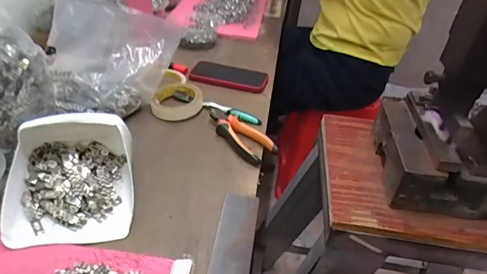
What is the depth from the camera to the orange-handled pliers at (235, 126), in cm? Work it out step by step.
Edges: (209, 111), (276, 153)
True span parallel to the image plane ≈ 13.9 cm
Apparent span = √((276 - 209)² + (153 - 111)²) = 79 px
Focal length ≈ 360 px
Depth = focal length × true span / apparent span = 360 × 13.9 / 79 = 63.3 cm
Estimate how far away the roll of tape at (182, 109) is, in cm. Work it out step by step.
Edges: (150, 102), (203, 102)
True span parallel to the image plane ≈ 10.2 cm
Apparent span = 203 - 150 = 53 px
Depth = focal length × true span / apparent span = 360 × 10.2 / 53 = 69.3 cm
